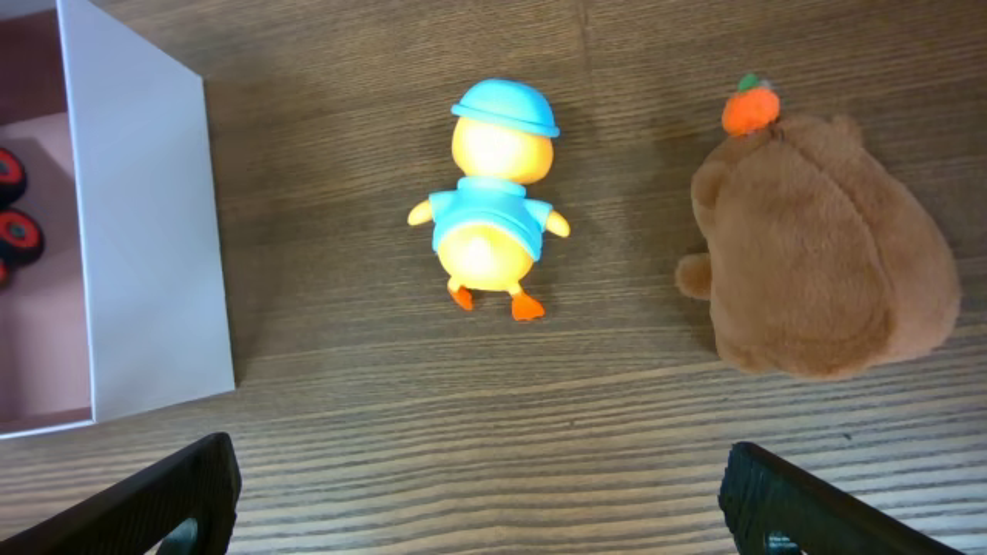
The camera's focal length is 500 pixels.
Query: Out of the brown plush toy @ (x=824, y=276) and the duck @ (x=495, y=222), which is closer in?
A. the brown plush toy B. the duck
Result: A.
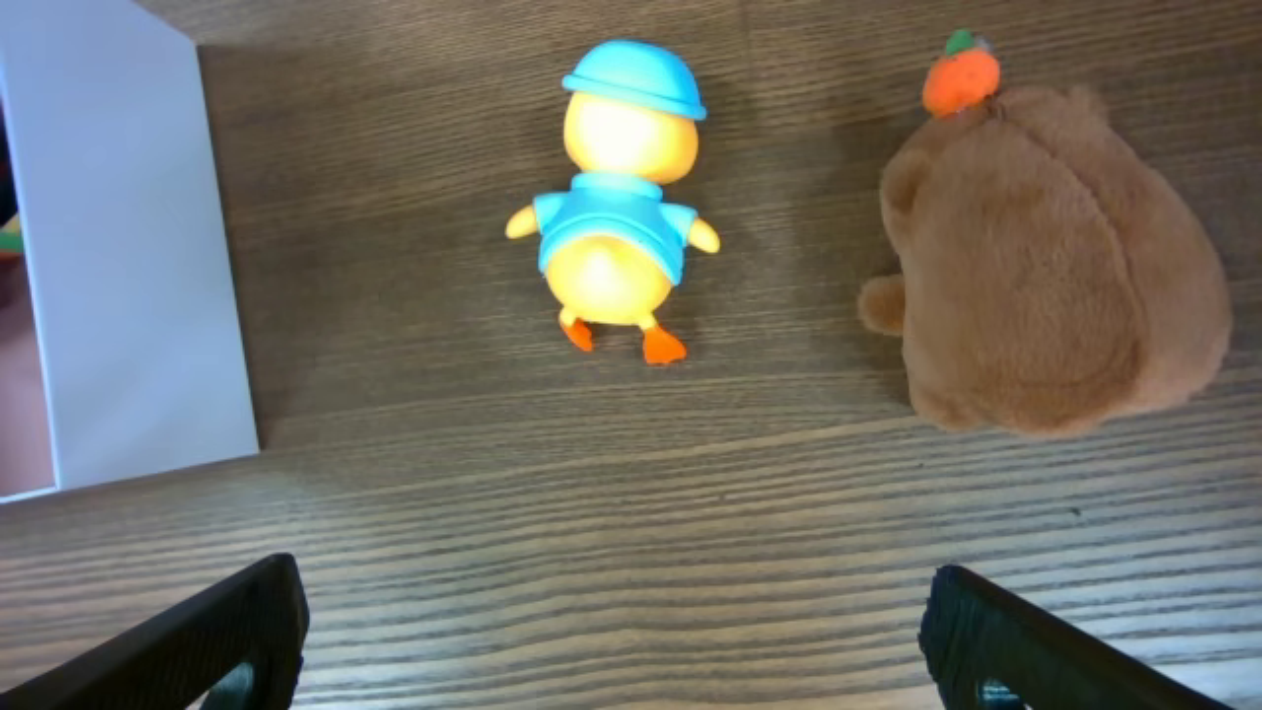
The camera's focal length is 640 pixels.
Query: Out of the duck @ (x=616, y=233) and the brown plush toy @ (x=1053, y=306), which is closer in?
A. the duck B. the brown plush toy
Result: B.
